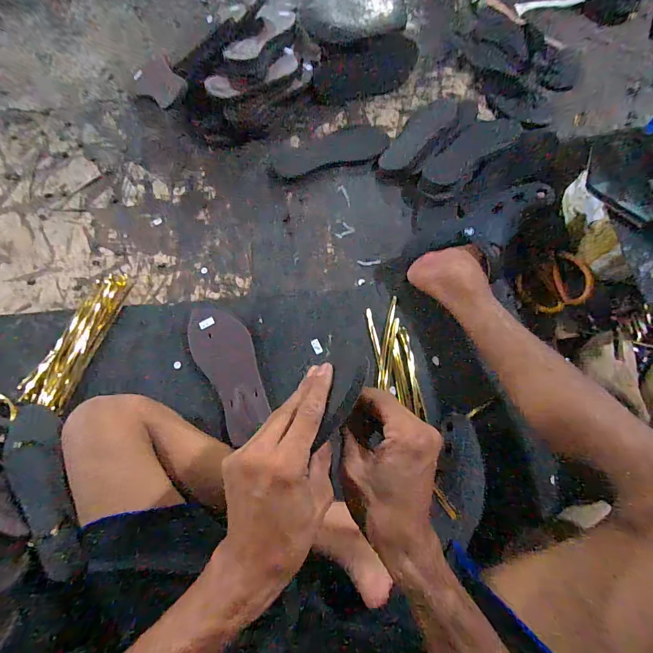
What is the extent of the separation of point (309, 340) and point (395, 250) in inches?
8.78

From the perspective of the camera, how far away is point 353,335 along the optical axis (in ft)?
1.95

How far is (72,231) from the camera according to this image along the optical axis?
69.7cm

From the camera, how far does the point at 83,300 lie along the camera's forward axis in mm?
647

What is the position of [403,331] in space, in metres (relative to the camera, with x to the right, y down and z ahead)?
(0.127, 0.008, 0.584)

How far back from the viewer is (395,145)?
2.336 ft

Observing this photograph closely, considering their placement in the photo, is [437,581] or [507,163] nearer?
[437,581]

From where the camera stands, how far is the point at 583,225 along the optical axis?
1.810 feet

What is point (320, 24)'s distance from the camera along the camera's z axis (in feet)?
2.38

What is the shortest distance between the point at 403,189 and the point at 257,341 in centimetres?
39.1

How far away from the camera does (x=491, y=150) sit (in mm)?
629

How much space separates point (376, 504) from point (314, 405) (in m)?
0.09

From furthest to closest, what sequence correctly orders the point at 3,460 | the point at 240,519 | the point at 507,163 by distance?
1. the point at 507,163
2. the point at 3,460
3. the point at 240,519

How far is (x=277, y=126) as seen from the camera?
72.4 centimetres

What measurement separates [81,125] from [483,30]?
0.93 metres

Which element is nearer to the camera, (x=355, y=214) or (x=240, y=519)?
(x=240, y=519)

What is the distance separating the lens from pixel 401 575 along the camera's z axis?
26.2 cm

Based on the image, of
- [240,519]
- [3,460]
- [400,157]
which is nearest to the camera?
[240,519]

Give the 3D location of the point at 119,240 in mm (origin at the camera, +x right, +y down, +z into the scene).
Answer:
(-407, -169, 694)

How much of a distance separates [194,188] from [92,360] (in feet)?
1.25

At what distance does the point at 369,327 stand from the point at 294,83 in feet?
1.78

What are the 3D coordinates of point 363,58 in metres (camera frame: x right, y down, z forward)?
(0.078, -0.561, 0.739)

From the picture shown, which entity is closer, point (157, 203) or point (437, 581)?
point (437, 581)
